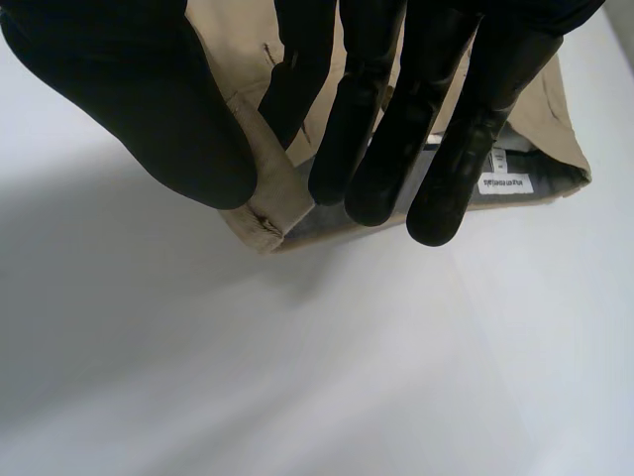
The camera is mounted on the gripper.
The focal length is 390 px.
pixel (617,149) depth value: 506 mm
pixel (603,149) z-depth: 492 mm
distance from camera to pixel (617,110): 528 mm
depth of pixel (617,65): 552 mm
